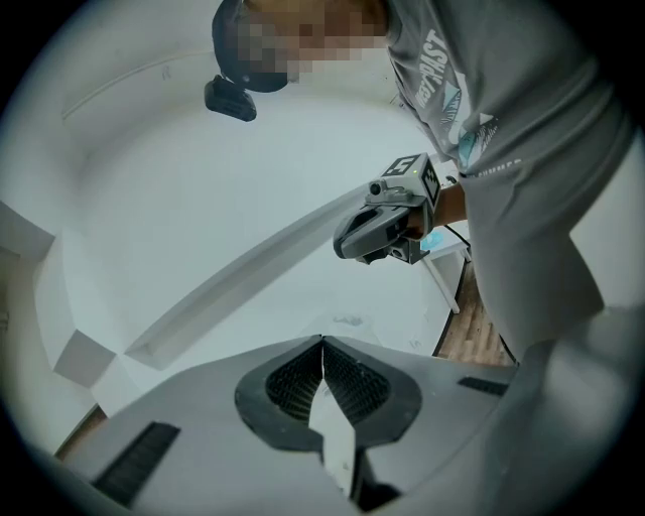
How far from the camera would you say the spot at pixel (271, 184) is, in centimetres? It's roughly 67.4 centimetres from the lens.
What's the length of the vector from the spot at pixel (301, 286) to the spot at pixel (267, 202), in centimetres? Straight line: 45.3 centimetres.
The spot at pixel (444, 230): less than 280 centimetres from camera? Yes.
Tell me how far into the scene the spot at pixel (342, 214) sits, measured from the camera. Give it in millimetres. It's about 1013 millimetres away.
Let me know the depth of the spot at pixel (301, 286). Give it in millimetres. 786 millimetres, roughly.
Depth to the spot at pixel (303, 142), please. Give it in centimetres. 81.8 centimetres or so.
